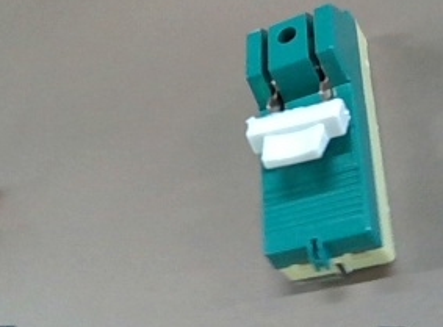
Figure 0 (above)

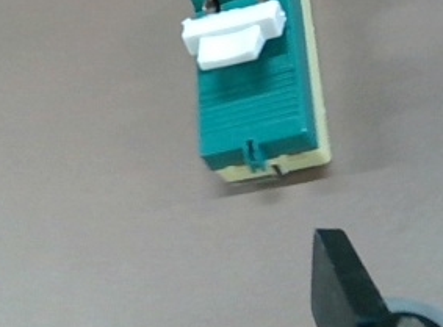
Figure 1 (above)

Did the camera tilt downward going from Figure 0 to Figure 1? Yes
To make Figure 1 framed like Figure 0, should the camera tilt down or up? Up
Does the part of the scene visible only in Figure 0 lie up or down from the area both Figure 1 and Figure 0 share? Up
